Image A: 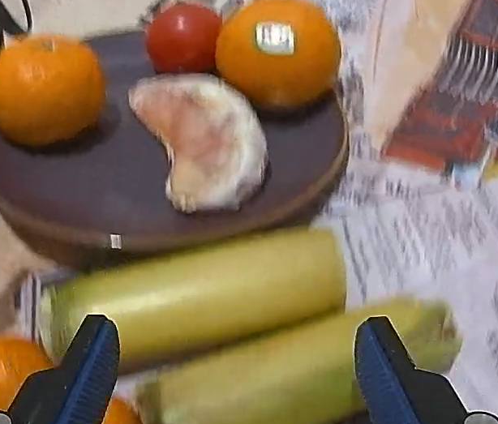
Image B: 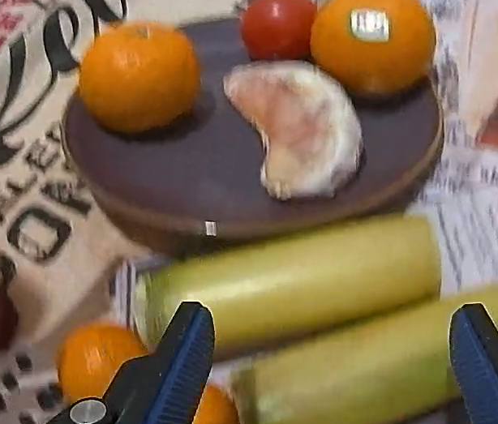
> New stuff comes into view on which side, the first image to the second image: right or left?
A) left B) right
A)
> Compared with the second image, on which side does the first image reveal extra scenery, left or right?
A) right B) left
A)
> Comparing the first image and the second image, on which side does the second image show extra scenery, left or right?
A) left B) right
A)
